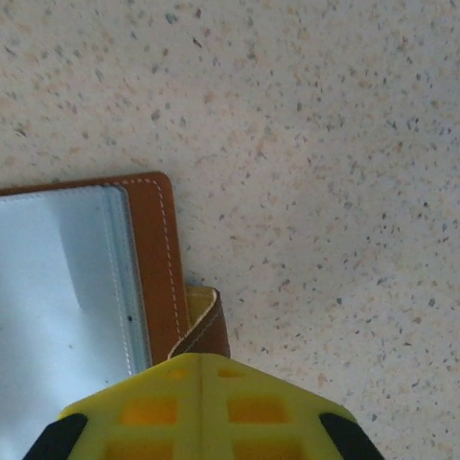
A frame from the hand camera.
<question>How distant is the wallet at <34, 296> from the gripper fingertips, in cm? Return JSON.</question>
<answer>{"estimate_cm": 6.3}</answer>
